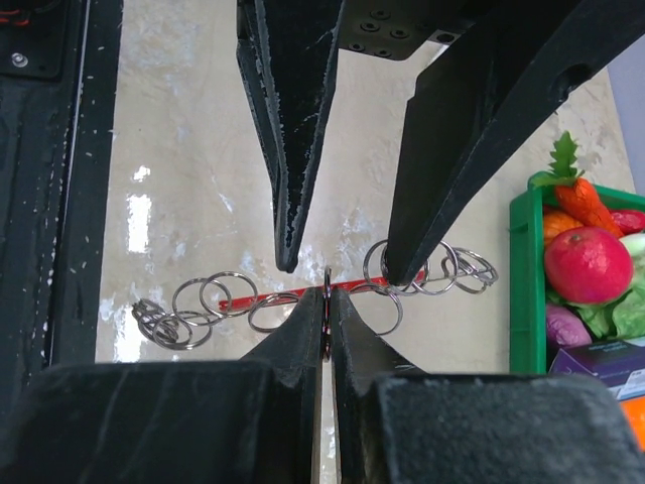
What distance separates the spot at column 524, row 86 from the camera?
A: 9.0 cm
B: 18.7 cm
A
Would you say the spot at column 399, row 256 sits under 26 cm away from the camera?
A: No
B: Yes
B
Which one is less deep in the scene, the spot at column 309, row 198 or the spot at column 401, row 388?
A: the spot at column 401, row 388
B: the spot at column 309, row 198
A
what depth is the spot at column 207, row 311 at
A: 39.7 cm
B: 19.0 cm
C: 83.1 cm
A
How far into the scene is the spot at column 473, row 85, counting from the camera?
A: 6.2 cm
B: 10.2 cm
B
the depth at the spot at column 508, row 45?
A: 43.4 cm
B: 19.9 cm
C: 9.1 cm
C
